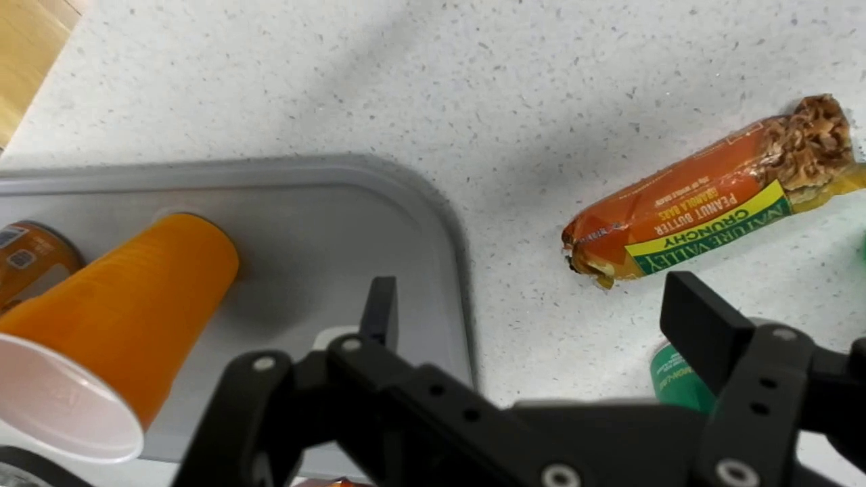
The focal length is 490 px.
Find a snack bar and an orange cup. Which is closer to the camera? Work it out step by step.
Snack bar: pixel (697, 196), depth: about 21.3 cm
Orange cup: pixel (135, 297), depth: about 23.9 cm
Depths: 21.3 < 23.9
Answer: snack bar
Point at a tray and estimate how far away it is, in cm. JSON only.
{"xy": [378, 229], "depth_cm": 28.3}
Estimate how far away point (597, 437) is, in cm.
8.6
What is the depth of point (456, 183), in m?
0.260
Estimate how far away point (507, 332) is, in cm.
31.7
